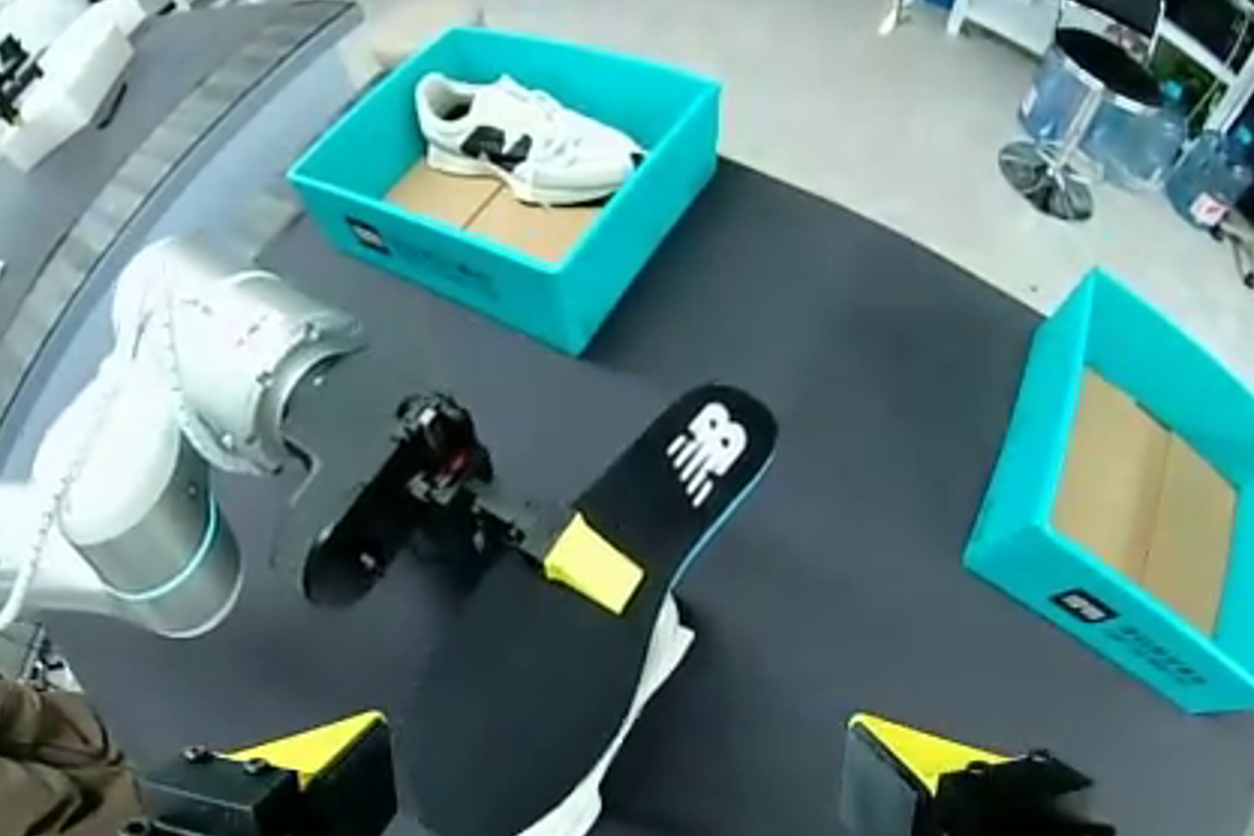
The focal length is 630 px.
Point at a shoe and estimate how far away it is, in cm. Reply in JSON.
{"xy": [503, 130], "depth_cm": 61.0}
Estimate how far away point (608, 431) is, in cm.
58.7
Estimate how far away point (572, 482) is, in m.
0.575
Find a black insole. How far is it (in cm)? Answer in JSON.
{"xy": [524, 696], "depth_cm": 24.8}
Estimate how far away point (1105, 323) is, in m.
0.500
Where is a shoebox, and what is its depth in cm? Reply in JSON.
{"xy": [1147, 509], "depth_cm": 51.5}
